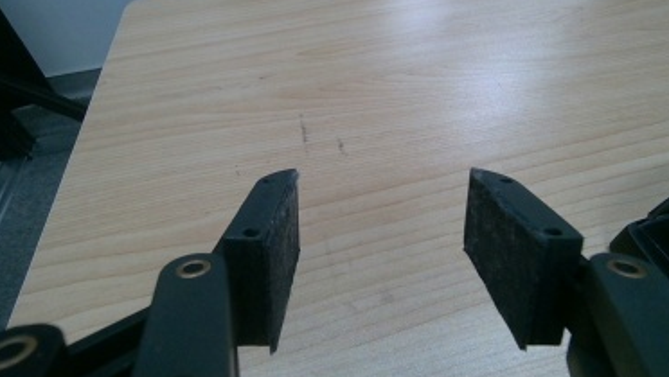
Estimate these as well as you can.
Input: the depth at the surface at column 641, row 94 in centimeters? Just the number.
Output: 25.1
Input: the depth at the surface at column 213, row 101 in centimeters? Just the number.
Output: 28.1
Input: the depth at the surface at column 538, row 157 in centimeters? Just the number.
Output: 22.1
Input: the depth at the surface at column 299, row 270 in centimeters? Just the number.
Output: 18.6
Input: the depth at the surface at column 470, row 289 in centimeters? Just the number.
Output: 17.2
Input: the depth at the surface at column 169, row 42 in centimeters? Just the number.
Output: 34.7
